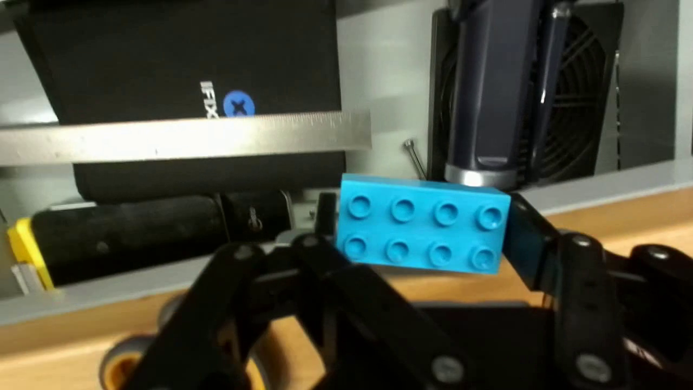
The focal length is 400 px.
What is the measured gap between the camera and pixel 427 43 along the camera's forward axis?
295mm

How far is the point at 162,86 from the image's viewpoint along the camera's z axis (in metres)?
0.264

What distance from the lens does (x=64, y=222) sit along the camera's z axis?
0.297 metres

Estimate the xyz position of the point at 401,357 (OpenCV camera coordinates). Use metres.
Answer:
(0.009, 0.030, 0.071)

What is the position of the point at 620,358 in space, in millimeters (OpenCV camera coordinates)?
(49, 31, 72)

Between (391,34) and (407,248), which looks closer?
(407,248)

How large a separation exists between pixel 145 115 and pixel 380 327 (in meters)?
0.252

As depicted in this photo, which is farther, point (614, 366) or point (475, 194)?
point (475, 194)

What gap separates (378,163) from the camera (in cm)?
32.1

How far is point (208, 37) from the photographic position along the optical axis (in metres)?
0.254

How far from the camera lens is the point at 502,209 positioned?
0.148m

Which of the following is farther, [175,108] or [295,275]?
[175,108]

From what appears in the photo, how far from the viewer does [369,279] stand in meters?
0.095

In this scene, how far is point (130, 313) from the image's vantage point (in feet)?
0.661

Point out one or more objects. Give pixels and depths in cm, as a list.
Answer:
- steel ruler [183,138]: 26.9 cm
- black case [206,64]: 25.9 cm

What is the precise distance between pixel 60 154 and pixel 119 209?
53mm

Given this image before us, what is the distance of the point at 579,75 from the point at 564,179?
82 millimetres

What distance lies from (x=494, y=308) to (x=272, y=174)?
21.4 centimetres
